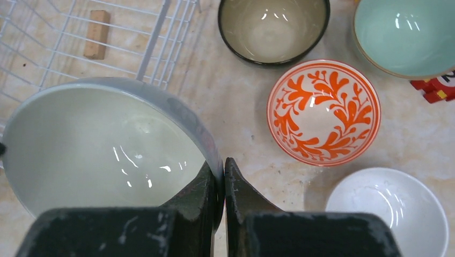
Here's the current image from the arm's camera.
Tell me the width of the orange-patterned bowl located at <324, 107> in the real world. Give it in centimeters. Number only.
11.4
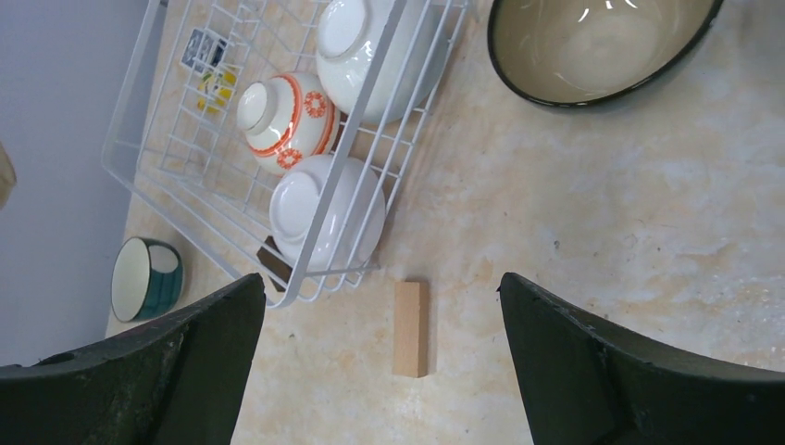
Tell me the width of the wooden block located at <413, 300> in the real world. Give it in centimeters. Number only.
2.8
